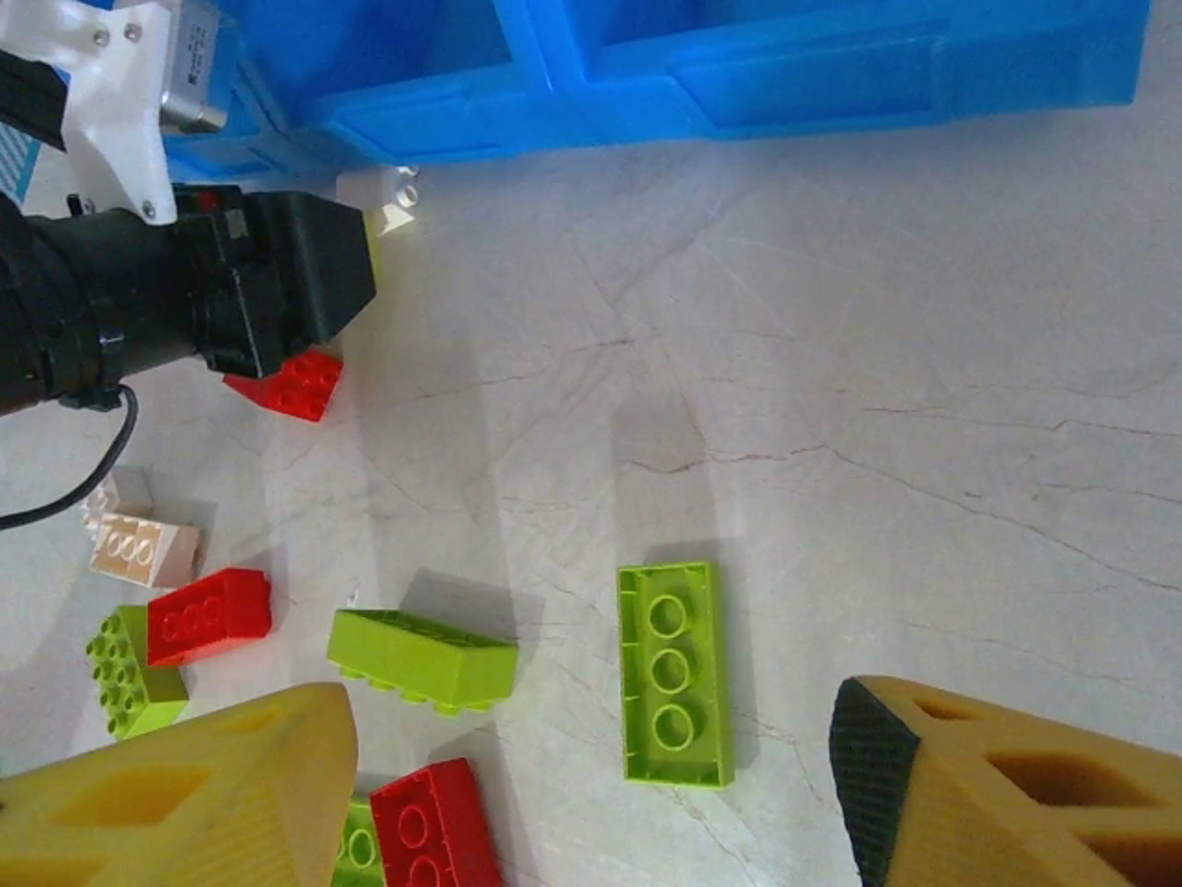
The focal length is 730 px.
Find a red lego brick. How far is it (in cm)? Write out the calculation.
Position in the image: (429, 814)
Opposite edges: (378, 845), (484, 821)
Apparent span = √((484 − 378)² + (845 − 821)²) = 109 px
Physical span ≈ 3.8 cm
Distance = focal length × physical span / apparent span = 730 × 3.8 / 109 = 25.4 cm
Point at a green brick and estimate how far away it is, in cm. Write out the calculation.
Position in the image: (675, 693)
Opposite edges: (671, 566), (680, 784)
Apparent span = √((680 − 671)² + (784 − 566)²) = 218 px
Physical span ≈ 6.3 cm
Distance = focal length × physical span / apparent span = 730 × 6.3 / 218 = 21.1 cm
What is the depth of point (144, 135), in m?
0.240
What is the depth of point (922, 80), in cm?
18.7
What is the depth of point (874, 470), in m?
0.209
